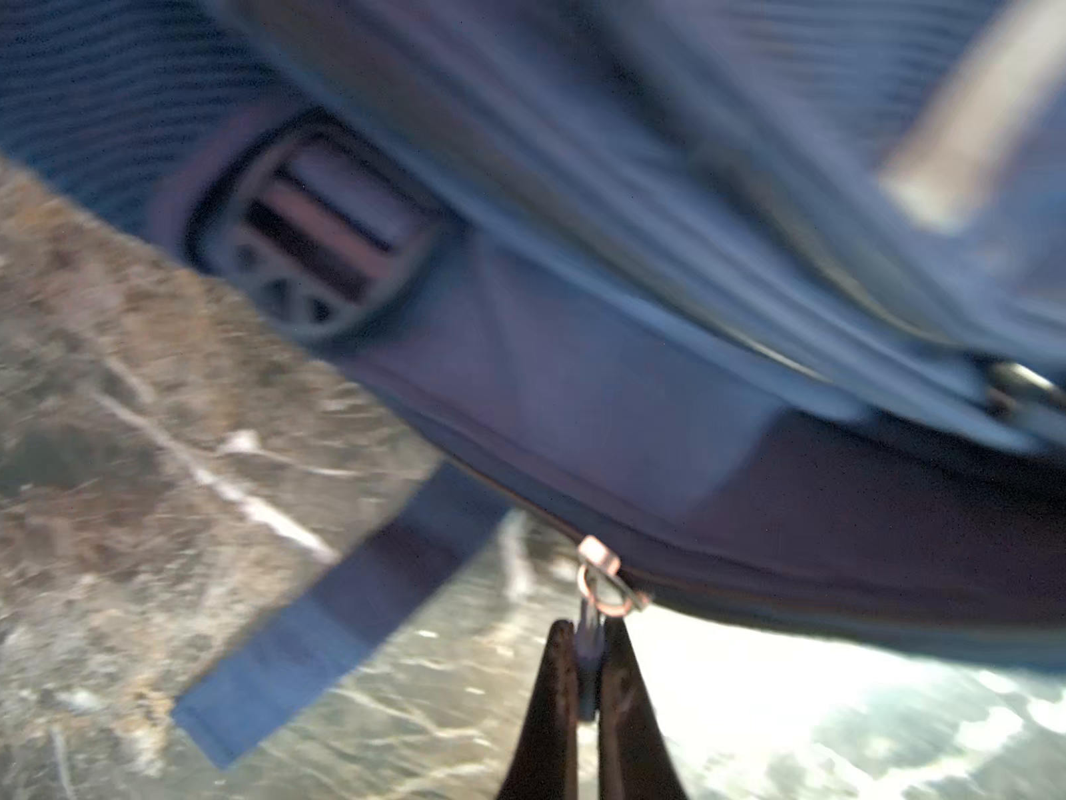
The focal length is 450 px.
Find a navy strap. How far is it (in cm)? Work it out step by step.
Location: (318, 637)
Edge pixels: (316, 583), (374, 649)
Apparent size = sqrt((374 - 316)^2 + (649 - 583)^2) = 88 px
Real size: about 2.5 cm
Distance from the camera = focal length * real size / apparent size = 450 * 2.5 / 88 = 12.8 cm
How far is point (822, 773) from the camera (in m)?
0.12
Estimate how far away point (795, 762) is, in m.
0.12
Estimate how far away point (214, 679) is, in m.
0.14
